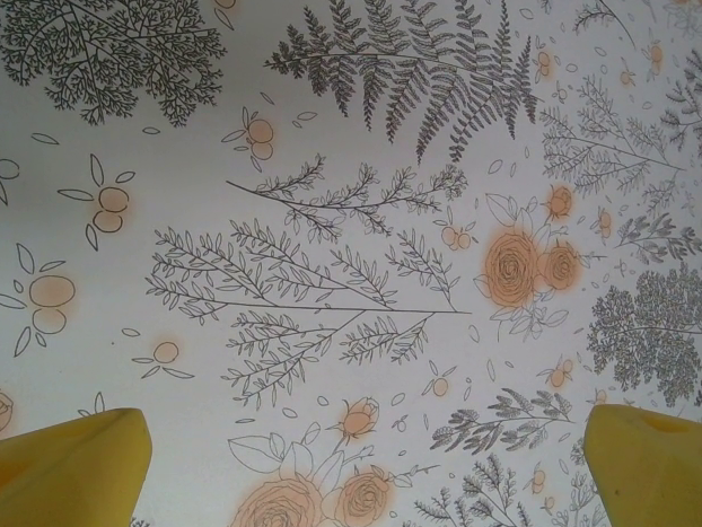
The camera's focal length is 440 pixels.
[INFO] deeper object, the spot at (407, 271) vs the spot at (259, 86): the spot at (407, 271)
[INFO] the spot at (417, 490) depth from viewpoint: 22 centimeters
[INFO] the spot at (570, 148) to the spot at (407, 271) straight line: 14 centimeters
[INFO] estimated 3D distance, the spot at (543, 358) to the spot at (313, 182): 17 centimeters
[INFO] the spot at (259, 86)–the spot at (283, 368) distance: 12 centimeters
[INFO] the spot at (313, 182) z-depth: 19 centimeters
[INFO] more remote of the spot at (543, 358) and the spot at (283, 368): the spot at (543, 358)
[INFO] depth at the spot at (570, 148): 27 centimeters
